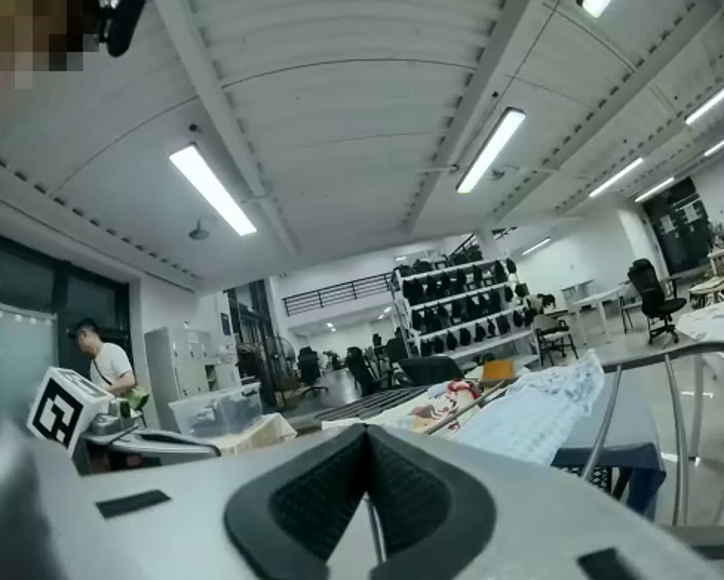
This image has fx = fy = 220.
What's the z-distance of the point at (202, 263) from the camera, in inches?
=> Maybe 123.9 inches.
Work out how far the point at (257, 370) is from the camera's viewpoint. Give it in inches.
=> 173.6 inches from the camera.
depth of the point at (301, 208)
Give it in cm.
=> The point at (301, 208) sits about 274.7 centimeters away.
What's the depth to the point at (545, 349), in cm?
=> Depth: 297.3 centimeters.
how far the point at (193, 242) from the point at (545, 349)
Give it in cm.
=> Close to 553.0 centimeters.
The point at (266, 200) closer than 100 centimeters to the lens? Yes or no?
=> No
